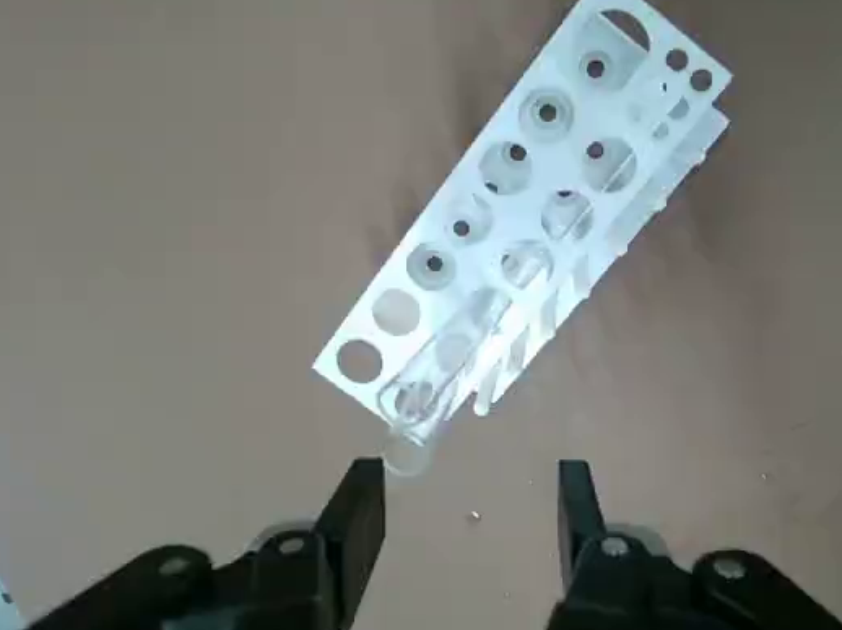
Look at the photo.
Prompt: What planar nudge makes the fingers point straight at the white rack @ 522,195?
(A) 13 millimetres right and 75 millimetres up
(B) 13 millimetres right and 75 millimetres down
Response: A

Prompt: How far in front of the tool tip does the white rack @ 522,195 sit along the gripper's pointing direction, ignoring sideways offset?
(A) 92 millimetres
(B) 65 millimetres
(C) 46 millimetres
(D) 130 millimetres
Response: D

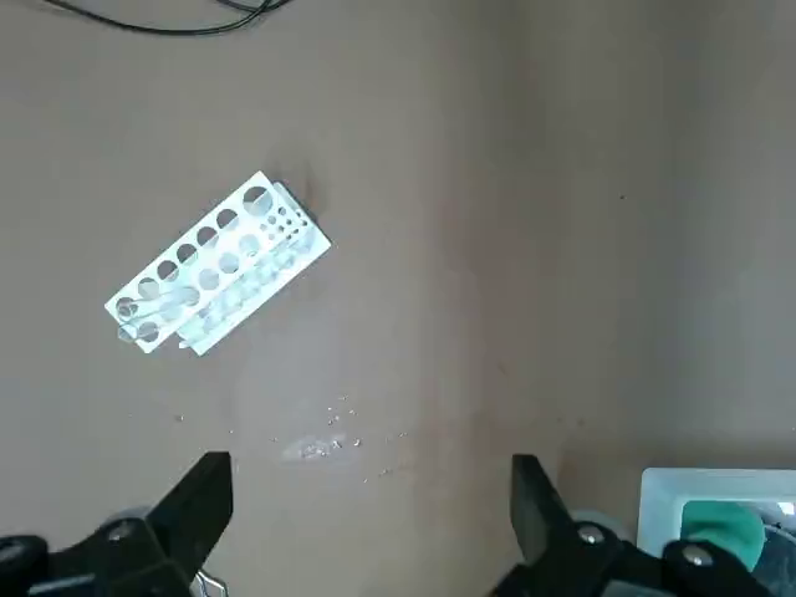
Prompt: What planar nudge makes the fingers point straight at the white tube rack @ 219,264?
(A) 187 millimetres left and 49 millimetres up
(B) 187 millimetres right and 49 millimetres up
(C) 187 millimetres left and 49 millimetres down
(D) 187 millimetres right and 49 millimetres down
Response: A

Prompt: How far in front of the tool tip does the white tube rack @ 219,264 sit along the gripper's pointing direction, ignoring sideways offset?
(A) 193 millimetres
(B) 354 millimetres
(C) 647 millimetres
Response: B

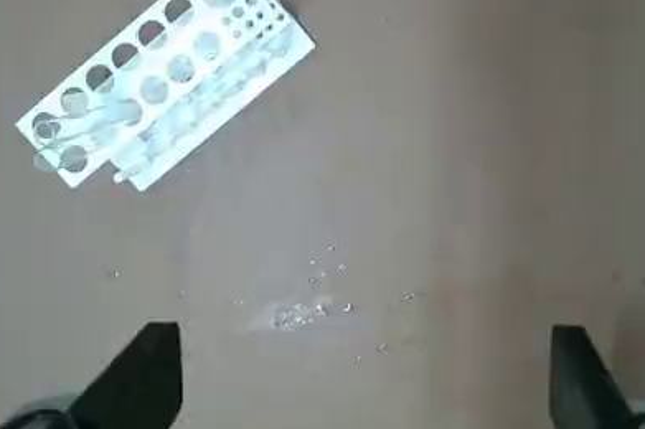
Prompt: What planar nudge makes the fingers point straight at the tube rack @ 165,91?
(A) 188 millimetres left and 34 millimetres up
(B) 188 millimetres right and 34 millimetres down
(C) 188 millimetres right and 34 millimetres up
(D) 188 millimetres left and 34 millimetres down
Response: A

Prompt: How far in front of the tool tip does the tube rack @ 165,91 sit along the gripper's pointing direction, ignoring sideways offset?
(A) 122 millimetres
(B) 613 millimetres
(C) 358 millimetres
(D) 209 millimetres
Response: C

